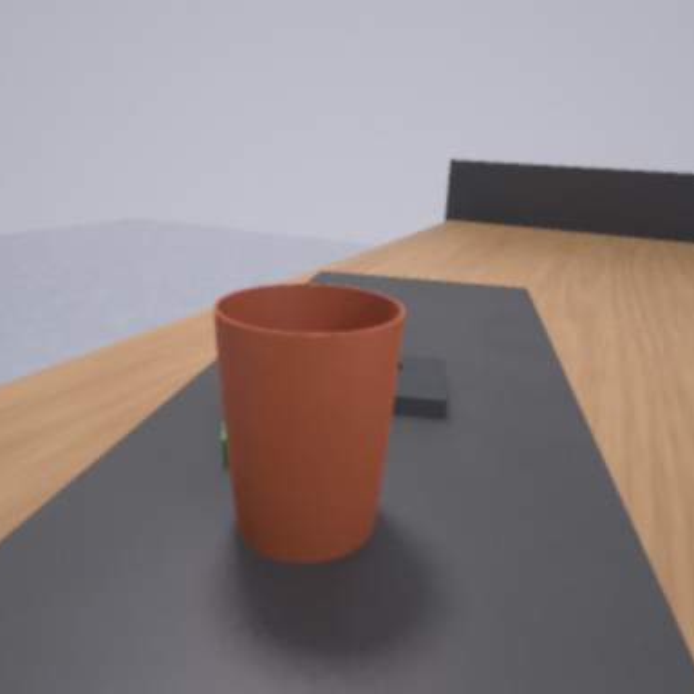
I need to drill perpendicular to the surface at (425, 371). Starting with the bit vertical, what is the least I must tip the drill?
about 0 degrees

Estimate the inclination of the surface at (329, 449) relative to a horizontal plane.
about 86 degrees

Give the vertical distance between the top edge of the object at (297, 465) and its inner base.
about 9.9 cm

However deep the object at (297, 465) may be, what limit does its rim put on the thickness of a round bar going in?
about 7.4 cm

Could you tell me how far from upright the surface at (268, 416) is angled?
about 3 degrees

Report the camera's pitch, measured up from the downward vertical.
about 71 degrees

